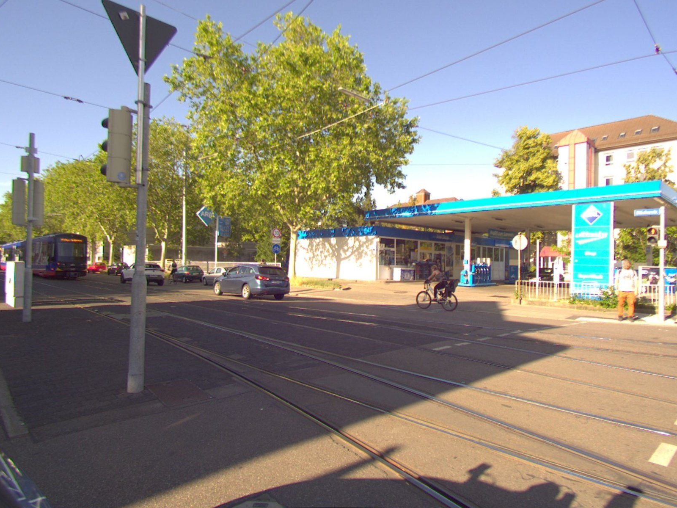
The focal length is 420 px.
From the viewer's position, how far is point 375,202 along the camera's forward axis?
2731 inches

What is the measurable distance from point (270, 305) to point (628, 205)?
19034mm

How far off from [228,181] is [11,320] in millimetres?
17798

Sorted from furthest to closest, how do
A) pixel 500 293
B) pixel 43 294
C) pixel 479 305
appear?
pixel 500 293 → pixel 43 294 → pixel 479 305

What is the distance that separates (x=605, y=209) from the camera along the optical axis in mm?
15988

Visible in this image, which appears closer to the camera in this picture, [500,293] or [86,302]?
[86,302]

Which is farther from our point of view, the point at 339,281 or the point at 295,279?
the point at 339,281

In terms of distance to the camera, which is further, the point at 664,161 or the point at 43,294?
the point at 664,161

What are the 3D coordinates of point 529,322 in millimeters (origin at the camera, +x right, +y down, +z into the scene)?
(5437, 1903, 12013)

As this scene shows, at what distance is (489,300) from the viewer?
63.5 feet

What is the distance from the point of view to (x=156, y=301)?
1595 cm

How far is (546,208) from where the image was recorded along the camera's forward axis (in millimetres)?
23279

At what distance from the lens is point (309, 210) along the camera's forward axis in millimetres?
26373

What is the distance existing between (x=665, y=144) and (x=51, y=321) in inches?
2524

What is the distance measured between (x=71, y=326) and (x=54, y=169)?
213ft

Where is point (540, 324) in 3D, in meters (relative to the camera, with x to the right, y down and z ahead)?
(5.54, 1.88, 11.56)

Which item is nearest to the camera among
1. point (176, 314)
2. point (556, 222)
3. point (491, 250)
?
point (176, 314)

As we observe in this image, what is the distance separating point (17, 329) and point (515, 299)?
18816 millimetres

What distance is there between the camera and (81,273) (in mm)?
31352

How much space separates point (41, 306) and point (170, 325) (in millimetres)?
6658

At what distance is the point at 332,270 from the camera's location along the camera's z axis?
33.4 m

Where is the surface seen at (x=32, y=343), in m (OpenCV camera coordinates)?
(-5.42, 1.55, 7.47)

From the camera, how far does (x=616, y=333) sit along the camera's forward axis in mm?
9948
